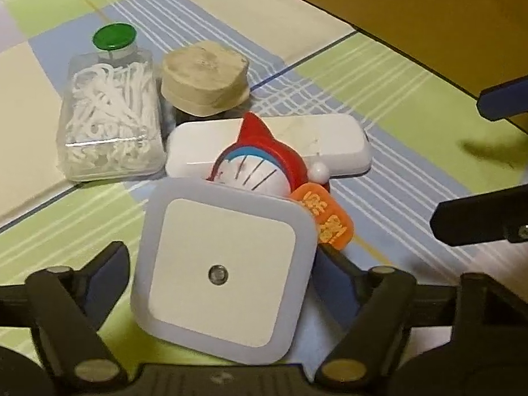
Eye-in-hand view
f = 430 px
Operator: From the camera, which is not to the left of the other, the white remote or the square night light?
Robot: the white remote
Operator: When adding a border on one side to centre the floss box at (111, 121), which side gets the border, right or left?
Robot: left
Operator: To make the square night light bump the white remote by a sideways shove, should the shove go leftward or rightward, as the camera sees it?
Robot: rightward
